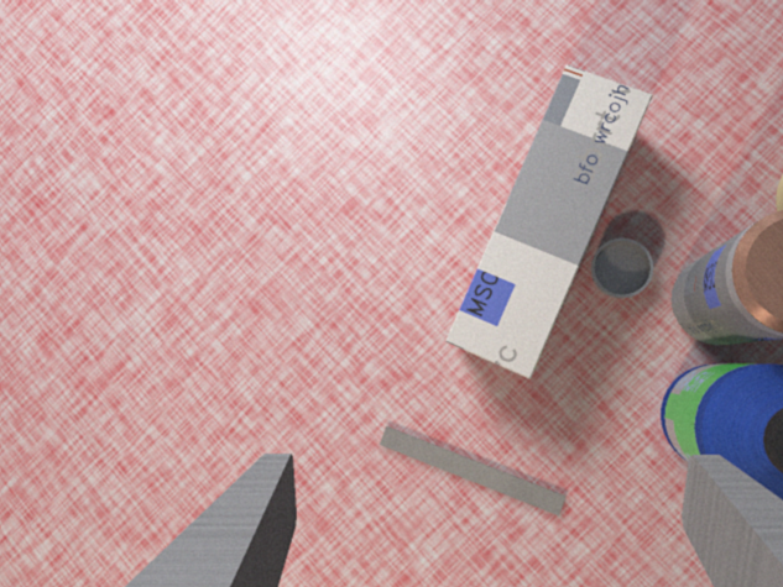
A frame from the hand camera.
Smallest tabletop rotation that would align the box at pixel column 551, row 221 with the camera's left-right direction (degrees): 66
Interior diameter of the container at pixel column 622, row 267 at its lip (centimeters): 3.2
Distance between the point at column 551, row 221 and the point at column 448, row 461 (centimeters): 16.0
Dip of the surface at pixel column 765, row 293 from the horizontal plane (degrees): 0
